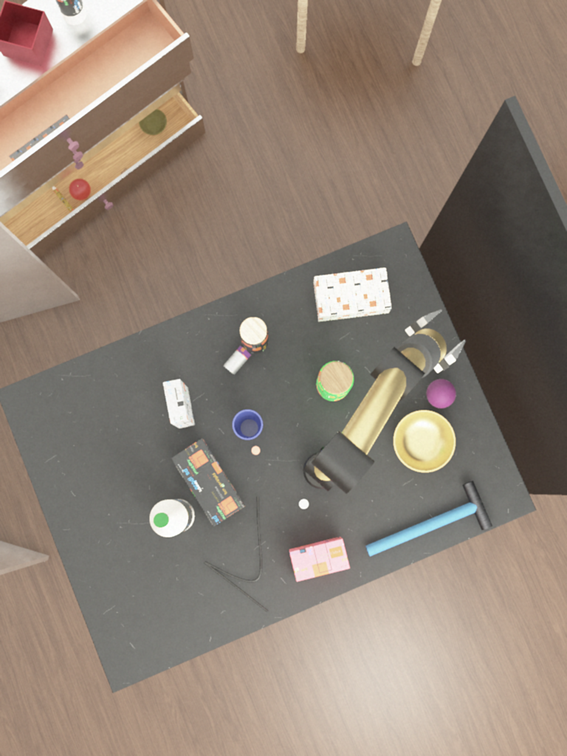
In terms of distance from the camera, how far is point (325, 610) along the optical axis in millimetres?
2778

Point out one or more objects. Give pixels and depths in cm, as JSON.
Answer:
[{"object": "battery", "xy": [237, 360], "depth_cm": 211.2}, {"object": "bottle", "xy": [171, 517], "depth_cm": 185.7}]

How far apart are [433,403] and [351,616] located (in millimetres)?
965

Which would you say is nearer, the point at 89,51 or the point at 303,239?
the point at 89,51

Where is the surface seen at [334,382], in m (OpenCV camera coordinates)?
(0.112, 0.009, 2.003)

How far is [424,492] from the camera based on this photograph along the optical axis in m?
2.110

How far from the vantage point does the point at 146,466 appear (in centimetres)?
211.5

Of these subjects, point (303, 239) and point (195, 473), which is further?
point (303, 239)

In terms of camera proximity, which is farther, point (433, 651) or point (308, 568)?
point (433, 651)

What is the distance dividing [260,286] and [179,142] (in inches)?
35.83

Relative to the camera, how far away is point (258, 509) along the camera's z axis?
2101 millimetres

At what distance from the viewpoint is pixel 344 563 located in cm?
200.7

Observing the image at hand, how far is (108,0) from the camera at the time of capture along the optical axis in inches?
89.37

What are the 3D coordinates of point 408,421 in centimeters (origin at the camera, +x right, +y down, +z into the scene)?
(28.8, 9.9, 210.9)

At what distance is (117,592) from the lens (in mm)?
2081

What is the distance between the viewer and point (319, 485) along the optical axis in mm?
2076

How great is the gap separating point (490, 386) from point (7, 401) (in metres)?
1.256

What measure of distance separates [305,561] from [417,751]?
42.24 inches
